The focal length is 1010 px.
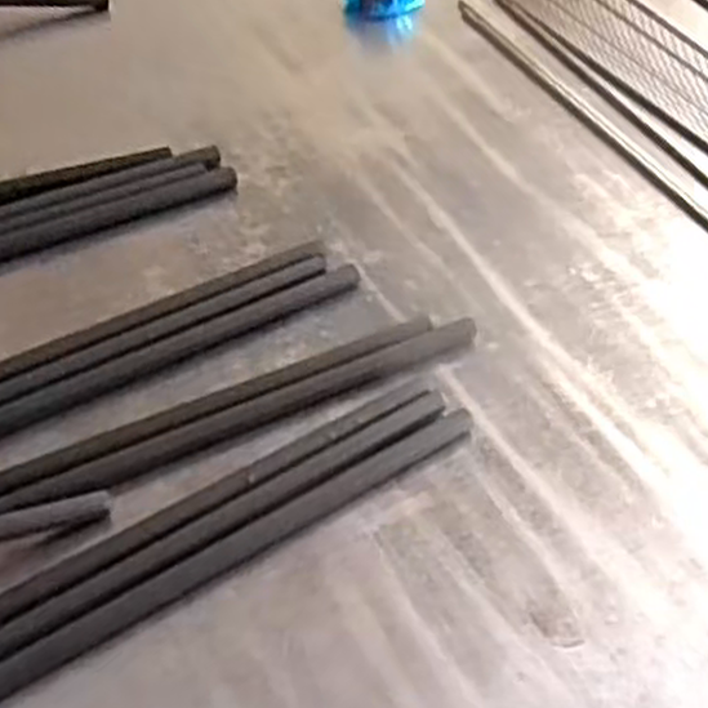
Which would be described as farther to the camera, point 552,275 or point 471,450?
point 552,275

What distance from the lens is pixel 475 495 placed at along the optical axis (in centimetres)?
68.5

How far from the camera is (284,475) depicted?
0.689 m

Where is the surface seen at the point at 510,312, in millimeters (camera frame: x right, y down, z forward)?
(125, -33, 809)

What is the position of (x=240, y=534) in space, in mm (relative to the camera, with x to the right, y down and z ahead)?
(-73, 117, 661)

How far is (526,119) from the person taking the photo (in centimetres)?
98.9

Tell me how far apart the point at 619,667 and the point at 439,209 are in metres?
0.446

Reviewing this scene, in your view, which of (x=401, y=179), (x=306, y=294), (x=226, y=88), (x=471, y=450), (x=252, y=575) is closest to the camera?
(x=252, y=575)

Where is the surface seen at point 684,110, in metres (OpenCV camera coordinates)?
(0.333, -0.246, 1.014)

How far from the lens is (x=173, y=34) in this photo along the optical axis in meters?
1.088

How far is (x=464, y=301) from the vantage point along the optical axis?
0.819 meters

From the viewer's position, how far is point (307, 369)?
765mm

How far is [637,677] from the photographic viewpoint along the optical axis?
0.592m

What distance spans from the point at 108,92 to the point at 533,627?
0.681 metres

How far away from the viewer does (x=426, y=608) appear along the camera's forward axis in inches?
24.66

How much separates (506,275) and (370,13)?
1.400 ft

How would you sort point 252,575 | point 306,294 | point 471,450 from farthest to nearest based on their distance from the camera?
point 306,294 → point 471,450 → point 252,575

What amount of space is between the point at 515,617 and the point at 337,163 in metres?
0.478

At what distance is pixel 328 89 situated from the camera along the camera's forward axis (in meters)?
1.025

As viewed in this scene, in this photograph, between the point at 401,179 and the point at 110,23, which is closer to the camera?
the point at 401,179

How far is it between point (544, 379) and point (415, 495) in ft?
0.487

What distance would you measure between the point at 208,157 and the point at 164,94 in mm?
136

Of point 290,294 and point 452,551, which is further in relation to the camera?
point 290,294
